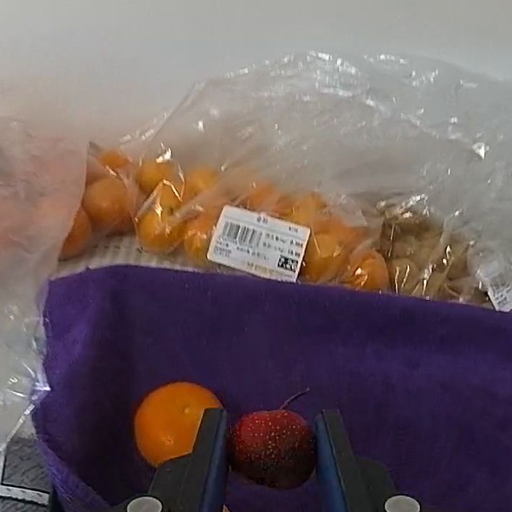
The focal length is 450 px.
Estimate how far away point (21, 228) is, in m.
0.208
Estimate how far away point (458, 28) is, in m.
0.277
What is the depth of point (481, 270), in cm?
28.5
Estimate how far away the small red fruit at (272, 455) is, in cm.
11.8
